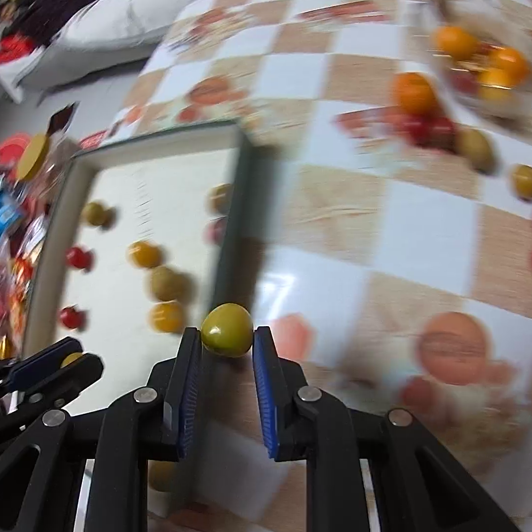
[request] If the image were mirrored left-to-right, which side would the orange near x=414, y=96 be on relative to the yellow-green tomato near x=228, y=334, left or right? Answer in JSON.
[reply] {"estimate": "left"}
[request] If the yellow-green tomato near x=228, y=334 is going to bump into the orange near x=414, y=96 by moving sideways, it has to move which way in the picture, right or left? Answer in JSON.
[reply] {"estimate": "right"}
